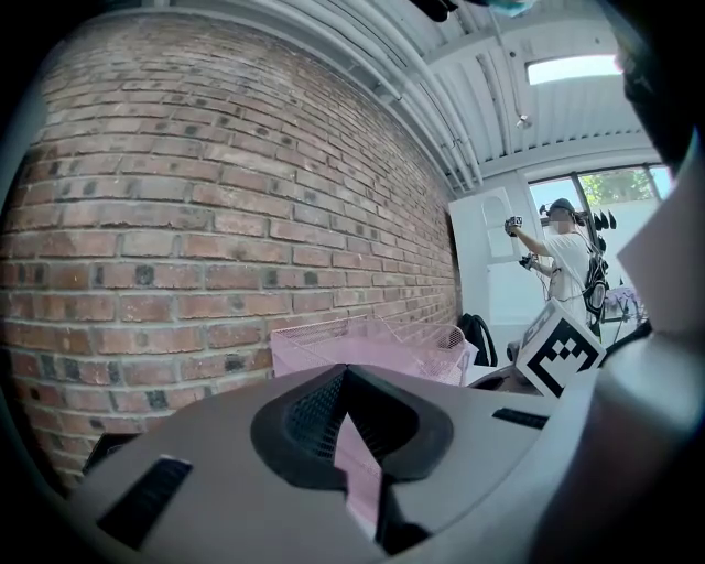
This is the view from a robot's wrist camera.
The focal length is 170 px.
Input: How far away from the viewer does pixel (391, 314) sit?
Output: That's 65.6 cm.
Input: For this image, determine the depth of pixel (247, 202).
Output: About 32.2 cm from the camera.
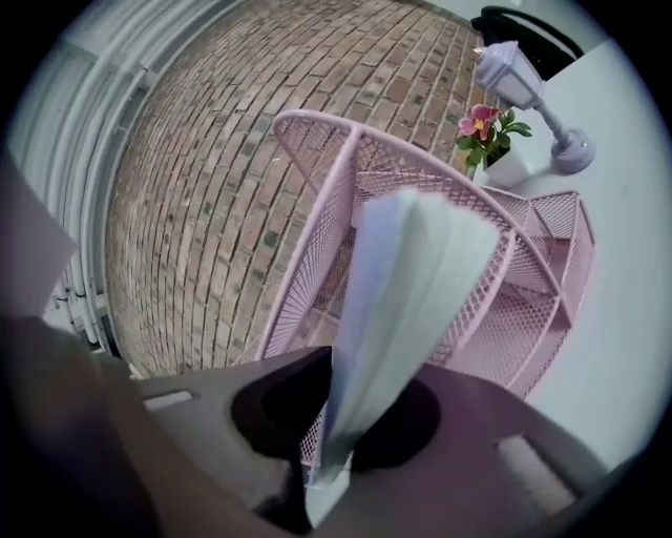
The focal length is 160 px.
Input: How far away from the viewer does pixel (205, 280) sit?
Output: That's 41.5 cm.
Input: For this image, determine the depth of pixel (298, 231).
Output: About 37.1 cm from the camera.
